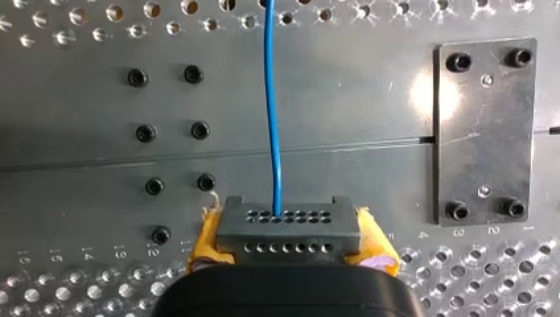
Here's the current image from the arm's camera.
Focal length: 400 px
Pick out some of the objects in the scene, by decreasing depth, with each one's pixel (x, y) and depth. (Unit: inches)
black screw: [160, 235]; 9.3 in
black screw: [155, 186]; 9.1 in
black screw: [206, 182]; 9.0 in
black screw: [145, 134]; 8.8 in
black screw: [200, 130]; 8.8 in
black screw: [513, 208]; 8.8 in
black screw: [457, 210]; 8.7 in
black screw: [138, 78]; 8.5 in
black screw: [193, 74]; 8.5 in
black metal plate: [485, 90]; 8.3 in
black screw: [457, 62]; 8.1 in
black screw: [519, 58]; 8.1 in

